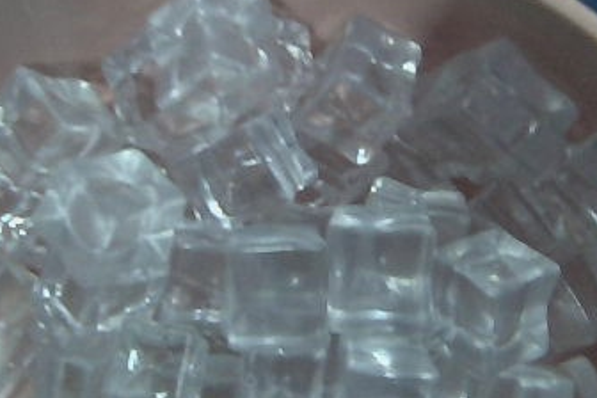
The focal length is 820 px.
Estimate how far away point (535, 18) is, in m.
0.148
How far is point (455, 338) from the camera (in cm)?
17.8
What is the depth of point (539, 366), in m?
0.185
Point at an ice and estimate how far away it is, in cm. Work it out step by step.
Location: (381, 251)
Opposite edges: (381, 210), (381, 331)
Apparent span = 331 − 210 = 121 px
True span ≈ 2.6 cm
Depth = focal length × true span / apparent span = 820 × 2.6 / 121 = 17.6 cm
